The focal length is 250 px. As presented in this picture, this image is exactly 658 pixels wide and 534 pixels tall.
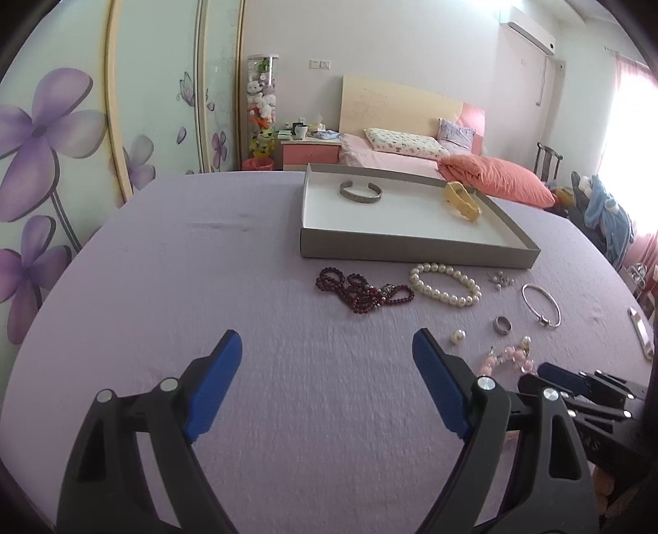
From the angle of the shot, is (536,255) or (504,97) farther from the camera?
(504,97)

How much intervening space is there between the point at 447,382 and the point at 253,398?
122mm

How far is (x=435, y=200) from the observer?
0.404m

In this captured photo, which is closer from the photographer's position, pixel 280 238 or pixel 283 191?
pixel 280 238

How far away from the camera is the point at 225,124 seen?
153.5cm

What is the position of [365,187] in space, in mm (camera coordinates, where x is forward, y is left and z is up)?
(404, -62, 135)

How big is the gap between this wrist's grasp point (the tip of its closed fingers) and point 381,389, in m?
0.067

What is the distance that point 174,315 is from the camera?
185mm

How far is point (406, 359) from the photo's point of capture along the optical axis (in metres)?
0.176

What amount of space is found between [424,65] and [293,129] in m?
1.374

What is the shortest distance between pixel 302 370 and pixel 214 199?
0.294 metres

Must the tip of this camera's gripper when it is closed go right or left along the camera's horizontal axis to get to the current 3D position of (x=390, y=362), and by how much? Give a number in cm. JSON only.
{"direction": "right", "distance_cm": 4.6}

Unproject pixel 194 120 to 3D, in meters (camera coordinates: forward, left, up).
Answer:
(1.070, 0.732, 0.810)

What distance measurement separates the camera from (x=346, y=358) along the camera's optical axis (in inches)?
6.86

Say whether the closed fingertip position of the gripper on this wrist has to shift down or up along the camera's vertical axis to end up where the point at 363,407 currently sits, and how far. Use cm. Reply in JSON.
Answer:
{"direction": "down", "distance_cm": 5.7}

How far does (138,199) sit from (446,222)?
0.521 meters

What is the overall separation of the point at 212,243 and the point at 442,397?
264 millimetres

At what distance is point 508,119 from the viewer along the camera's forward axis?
1897 mm

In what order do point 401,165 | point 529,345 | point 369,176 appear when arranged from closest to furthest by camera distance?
point 529,345
point 369,176
point 401,165

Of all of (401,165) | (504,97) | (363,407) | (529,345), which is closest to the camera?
(363,407)

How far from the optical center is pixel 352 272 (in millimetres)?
245

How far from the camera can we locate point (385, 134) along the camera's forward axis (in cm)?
180.0

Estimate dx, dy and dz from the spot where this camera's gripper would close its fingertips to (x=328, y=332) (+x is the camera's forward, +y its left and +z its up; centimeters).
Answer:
(6.0, 0.0, -1.5)

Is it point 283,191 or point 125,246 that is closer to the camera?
point 125,246

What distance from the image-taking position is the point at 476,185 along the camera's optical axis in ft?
3.766

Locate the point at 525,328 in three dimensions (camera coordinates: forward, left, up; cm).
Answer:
(20.1, -20.9, -6.4)

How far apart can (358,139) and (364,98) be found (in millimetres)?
398
